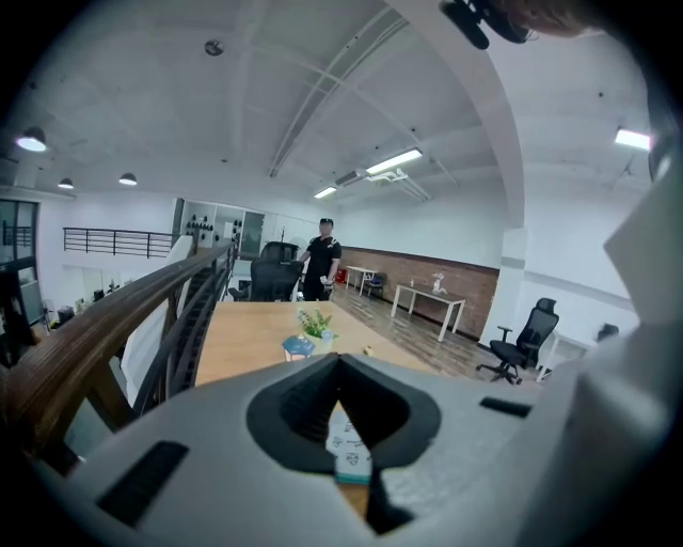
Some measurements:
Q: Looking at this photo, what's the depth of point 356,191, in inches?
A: ~178.7 inches
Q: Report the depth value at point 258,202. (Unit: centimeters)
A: ~446.0 centimeters
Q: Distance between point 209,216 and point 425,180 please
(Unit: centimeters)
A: ~621.6 centimeters
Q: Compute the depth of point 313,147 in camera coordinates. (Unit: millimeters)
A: ~3032 millimeters
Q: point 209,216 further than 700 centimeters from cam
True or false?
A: false
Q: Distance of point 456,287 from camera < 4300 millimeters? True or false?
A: true
